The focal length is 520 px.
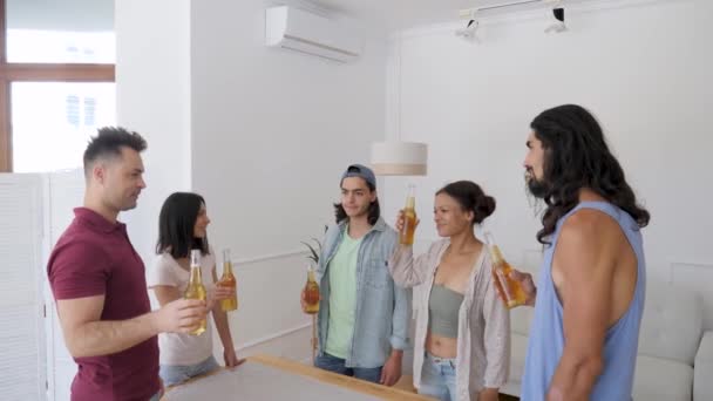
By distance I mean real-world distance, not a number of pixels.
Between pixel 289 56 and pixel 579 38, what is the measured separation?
2.16 metres

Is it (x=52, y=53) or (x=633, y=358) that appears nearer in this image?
(x=633, y=358)

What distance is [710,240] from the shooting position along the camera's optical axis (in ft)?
11.5

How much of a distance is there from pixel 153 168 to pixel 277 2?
1426 mm

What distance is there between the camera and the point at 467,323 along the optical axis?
1943 millimetres

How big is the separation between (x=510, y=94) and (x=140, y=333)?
360 centimetres

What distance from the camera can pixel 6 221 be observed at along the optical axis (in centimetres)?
282

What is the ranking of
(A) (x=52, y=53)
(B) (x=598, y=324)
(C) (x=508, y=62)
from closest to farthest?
(B) (x=598, y=324), (A) (x=52, y=53), (C) (x=508, y=62)

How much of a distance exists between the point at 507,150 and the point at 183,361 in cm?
311

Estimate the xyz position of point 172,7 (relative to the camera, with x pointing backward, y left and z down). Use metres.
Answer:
(-3.01, 1.06, -1.11)

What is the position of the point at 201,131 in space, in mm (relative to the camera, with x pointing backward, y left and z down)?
(-3029, 902, -398)

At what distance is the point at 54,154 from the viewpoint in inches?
139

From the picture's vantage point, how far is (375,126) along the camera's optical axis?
471 centimetres

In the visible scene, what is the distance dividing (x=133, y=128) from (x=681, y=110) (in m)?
3.60

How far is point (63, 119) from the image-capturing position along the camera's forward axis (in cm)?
353

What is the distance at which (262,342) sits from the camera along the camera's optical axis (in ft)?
11.5

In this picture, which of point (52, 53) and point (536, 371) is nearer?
point (536, 371)

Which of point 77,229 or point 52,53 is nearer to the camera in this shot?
point 77,229

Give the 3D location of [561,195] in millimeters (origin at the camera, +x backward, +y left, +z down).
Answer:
(-1273, -499, -13)

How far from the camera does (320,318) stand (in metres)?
2.37

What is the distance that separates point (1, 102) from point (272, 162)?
1802mm

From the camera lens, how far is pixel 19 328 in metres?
2.90

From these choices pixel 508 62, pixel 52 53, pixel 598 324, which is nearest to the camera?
pixel 598 324
